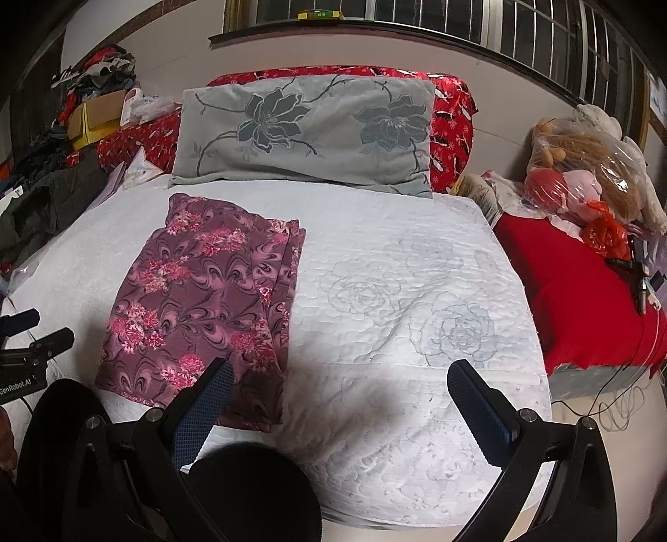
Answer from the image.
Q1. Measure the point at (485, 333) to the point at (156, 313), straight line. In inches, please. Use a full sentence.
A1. The 3D distance between the point at (485, 333) and the point at (156, 313) comes to 14.0 in.

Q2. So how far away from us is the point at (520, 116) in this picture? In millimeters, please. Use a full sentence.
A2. The estimated depth of the point at (520, 116) from the camera is 612 mm.

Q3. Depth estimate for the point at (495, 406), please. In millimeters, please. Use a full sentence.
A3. From where the picture was taken, the point at (495, 406) is about 68 mm away.

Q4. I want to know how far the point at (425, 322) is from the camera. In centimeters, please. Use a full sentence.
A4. From the lens, the point at (425, 322) is about 26.3 cm away.

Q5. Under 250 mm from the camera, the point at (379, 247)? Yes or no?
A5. No.

